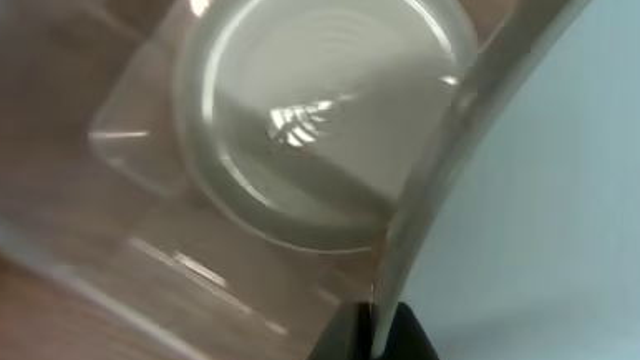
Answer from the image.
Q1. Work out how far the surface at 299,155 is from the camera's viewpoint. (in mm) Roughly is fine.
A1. 334 mm

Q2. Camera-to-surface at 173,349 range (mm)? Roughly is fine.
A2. 368 mm

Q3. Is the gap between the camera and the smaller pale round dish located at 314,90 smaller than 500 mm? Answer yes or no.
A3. Yes

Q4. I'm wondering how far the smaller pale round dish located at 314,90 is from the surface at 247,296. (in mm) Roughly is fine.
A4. 141 mm

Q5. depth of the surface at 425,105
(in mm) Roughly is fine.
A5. 328 mm

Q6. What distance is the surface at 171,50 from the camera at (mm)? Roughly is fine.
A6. 349 mm

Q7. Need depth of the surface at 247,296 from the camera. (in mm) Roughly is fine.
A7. 363 mm

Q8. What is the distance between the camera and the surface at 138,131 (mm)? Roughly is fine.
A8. 355 mm

